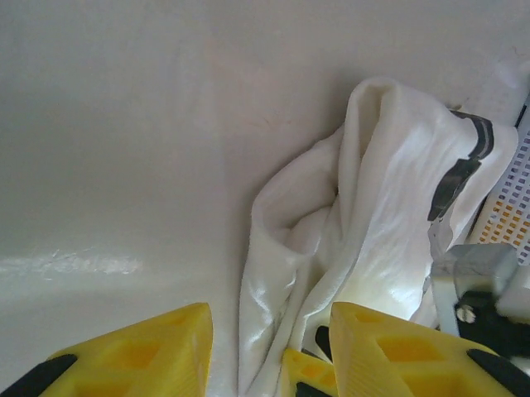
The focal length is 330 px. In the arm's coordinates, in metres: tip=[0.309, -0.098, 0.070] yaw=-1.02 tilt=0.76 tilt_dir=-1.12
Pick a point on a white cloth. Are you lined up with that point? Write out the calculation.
White cloth: pixel (339, 227)
Going straight down, the gripper lands at: (179, 240)
Error right in the picture ≈ 0.079 m
Error up in the picture ≈ -0.022 m, after correcting for the viewing angle (in raw pixels, the point is above the landing spot)
Picture right, in the arm's axes = (cos(yaw), sin(yaw)) = (cos(-1.02), sin(-1.02)) = (0.523, -0.852)
Picture up, in the arm's axes = (-sin(yaw), cos(yaw)) = (0.852, 0.523)
Move = error right × picture right + error up × picture up = 0.079 × (0.523, -0.852) + (-0.022) × (0.852, 0.523) = (0.023, -0.079) m
Target = tip + move = (0.309, -0.098) + (0.023, -0.079) = (0.332, -0.177) m
Length of the move = √(0.023² + (-0.079)²) = 0.082 m
Lined up (within 0.02 m)? 0.082 ≥ 0.02, so no
